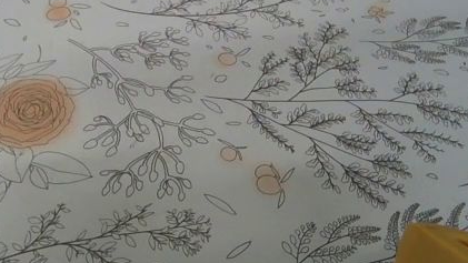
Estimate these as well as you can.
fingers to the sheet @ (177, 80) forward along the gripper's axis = 4.8 inches
